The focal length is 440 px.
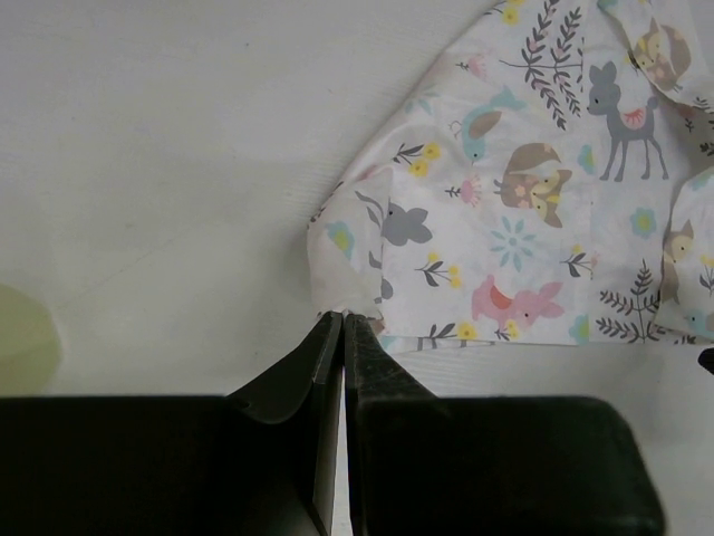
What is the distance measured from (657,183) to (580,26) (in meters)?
0.151

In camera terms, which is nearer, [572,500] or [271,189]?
[572,500]

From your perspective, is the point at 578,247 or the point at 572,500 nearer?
the point at 572,500

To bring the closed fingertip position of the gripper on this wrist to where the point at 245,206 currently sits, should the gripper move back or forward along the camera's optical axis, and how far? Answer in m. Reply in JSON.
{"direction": "forward", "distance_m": 0.147}

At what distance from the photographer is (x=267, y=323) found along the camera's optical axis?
0.294m

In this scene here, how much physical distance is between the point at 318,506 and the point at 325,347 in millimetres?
41

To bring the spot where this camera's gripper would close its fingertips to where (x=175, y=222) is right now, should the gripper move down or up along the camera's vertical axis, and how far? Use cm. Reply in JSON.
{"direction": "up", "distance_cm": 5.0}

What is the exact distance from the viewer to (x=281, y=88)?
0.307 meters

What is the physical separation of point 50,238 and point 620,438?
1.047ft

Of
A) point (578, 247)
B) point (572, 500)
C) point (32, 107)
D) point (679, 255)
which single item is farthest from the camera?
point (679, 255)

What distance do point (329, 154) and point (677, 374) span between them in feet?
1.127

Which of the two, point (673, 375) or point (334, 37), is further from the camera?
point (673, 375)

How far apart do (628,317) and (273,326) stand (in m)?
0.289

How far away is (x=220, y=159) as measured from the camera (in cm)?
29.4

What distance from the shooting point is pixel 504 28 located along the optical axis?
353 millimetres

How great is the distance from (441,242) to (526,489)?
0.992 ft

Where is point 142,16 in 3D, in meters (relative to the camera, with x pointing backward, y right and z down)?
(-0.289, -0.146, -0.173)

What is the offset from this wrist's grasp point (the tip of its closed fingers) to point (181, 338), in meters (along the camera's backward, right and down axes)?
(-0.132, -0.110, 0.026)

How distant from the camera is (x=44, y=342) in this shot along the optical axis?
10.36 inches

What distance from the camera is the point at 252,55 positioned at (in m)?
0.304

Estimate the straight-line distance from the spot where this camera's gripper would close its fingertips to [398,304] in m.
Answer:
0.169

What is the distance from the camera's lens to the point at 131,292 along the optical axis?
27.7 centimetres

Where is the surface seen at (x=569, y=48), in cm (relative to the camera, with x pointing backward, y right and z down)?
(-36.6, 17.7, -19.1)

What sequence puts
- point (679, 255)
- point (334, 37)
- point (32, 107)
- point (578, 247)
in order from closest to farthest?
1. point (32, 107)
2. point (334, 37)
3. point (578, 247)
4. point (679, 255)

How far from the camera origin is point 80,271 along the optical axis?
27.1cm

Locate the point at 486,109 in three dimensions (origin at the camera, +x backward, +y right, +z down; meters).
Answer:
(-0.343, 0.100, -0.130)

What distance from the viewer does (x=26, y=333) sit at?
0.261 metres
